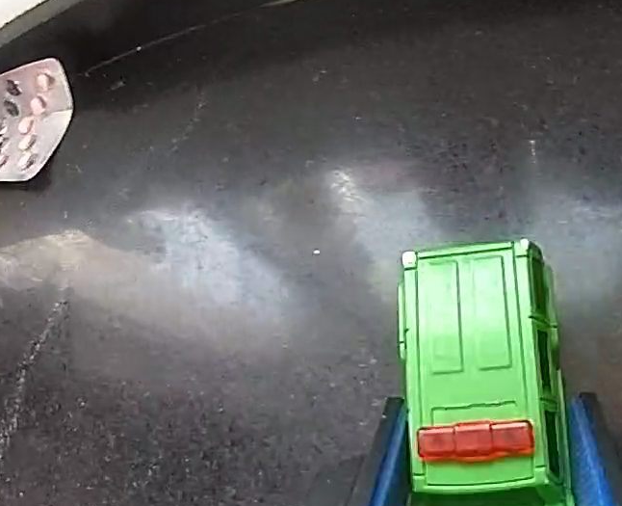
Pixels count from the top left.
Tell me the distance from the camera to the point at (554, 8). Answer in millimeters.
Roughly 182 millimetres.
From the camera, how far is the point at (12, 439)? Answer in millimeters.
Roughly 220 millimetres.
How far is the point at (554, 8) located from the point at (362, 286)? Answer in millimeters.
Roughly 117 millimetres.
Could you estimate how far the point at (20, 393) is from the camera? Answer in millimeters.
Roughly 225 millimetres.
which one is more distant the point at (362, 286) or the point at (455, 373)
The point at (362, 286).
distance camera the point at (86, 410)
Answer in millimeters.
Roughly 206 millimetres.
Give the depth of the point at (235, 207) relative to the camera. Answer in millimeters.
Roughly 206 millimetres.
